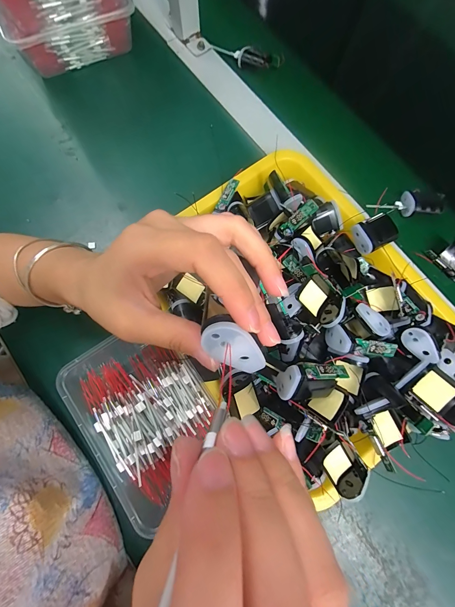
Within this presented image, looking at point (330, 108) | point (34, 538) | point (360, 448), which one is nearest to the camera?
point (34, 538)

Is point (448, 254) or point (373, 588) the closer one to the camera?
point (373, 588)

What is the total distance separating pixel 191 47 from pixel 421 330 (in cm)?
49.4

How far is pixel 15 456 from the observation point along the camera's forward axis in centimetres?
21.5

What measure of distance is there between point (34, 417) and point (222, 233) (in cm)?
24.0

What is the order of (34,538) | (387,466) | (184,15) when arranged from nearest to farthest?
(34,538) → (387,466) → (184,15)

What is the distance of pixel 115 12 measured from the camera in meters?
0.360

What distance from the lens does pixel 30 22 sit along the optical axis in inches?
13.81

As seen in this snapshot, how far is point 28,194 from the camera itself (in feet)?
1.255

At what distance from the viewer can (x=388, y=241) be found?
32.2cm

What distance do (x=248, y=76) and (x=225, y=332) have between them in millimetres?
481

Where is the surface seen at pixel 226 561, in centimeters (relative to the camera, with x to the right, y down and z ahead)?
(0.0, 5.6, 6.1)

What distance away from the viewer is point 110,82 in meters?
0.405

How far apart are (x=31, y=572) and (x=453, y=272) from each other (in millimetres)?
480

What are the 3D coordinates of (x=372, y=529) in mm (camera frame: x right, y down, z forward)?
(149, 231, 288)

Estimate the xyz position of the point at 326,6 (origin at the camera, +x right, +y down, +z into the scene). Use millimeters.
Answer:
(236, -705, 669)

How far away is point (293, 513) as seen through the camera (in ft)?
0.264

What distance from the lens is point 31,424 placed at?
0.241 m

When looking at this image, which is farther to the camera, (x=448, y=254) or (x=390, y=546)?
(x=448, y=254)

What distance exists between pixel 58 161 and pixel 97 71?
158mm

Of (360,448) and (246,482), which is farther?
(360,448)

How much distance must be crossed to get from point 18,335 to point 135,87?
37.1cm

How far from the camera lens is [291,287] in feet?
0.911
